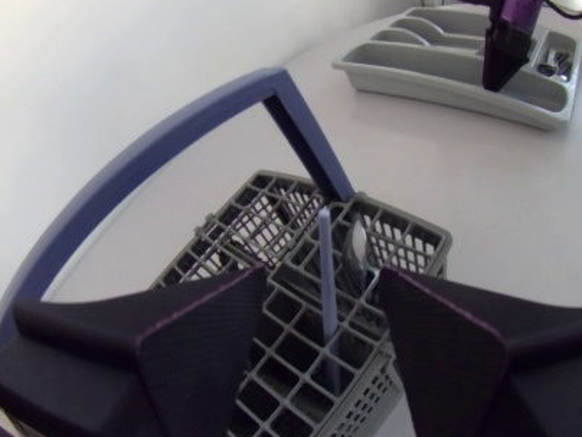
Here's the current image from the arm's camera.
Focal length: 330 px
- the pale-blue utensil handle located at (324, 251)-the spot at pixel (404, 436) closer to camera: pale-blue utensil handle located at (324, 251)
- the spot at pixel (369, 81)-the spot at pixel (303, 209) closer to camera: spot at pixel (303, 209)
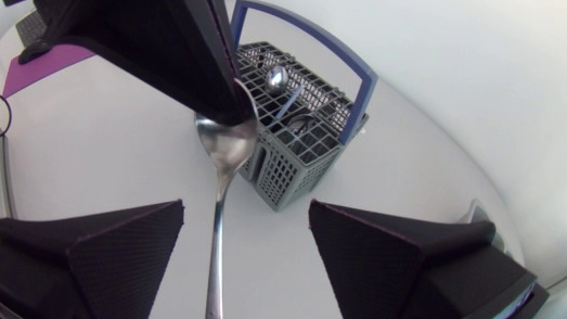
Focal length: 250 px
- the spot at pixel (287, 318)-the spot at pixel (308, 276) closer to camera: spot at pixel (287, 318)
- the spot at pixel (182, 71)-the spot at pixel (265, 304) closer to camera: spot at pixel (182, 71)
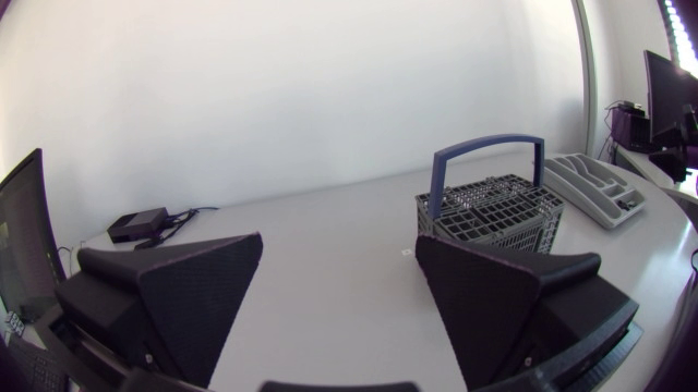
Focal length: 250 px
- the spot at pixel (457, 327)-the spot at pixel (316, 332) closer to camera: spot at pixel (457, 327)
- the spot at pixel (412, 323)-the spot at pixel (411, 54) closer to camera: spot at pixel (412, 323)
